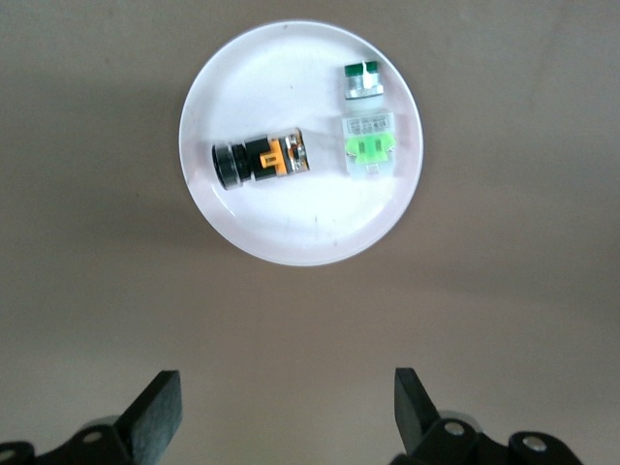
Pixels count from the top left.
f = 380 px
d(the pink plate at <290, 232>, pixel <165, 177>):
11.5 centimetres
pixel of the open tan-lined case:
not in frame
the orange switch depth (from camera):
26.9 centimetres
